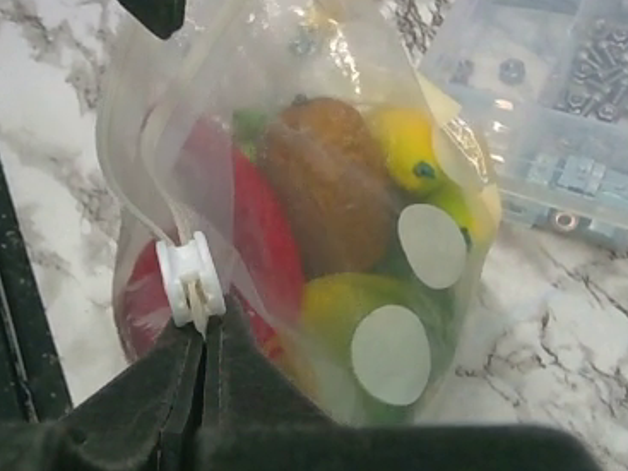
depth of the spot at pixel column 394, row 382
203 millimeters
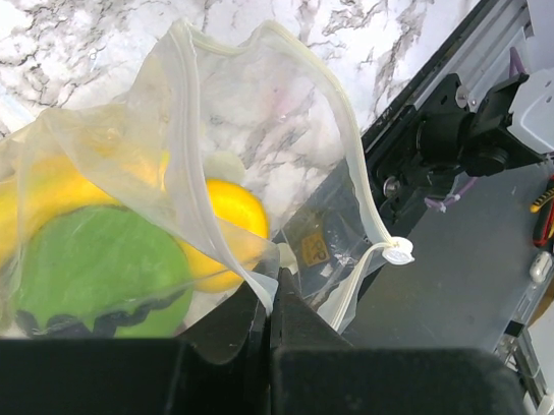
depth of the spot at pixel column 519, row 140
373 millimeters
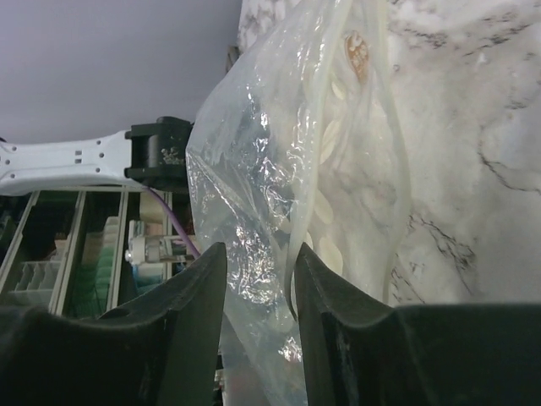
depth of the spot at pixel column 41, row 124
646 millimeters
